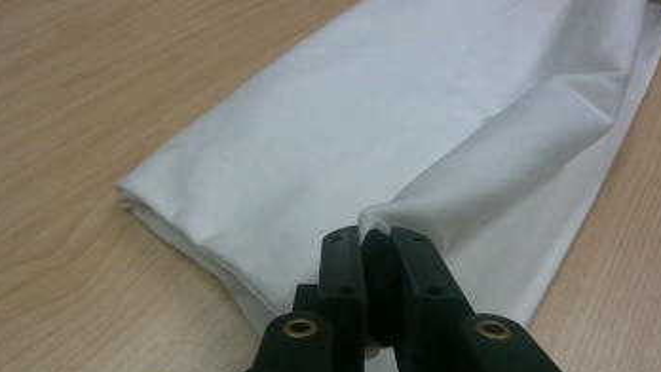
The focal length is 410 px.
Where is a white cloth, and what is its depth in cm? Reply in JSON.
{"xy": [443, 126], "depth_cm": 20.0}
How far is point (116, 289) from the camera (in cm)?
16.8
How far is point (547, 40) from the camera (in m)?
0.24
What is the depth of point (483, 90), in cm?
21.8
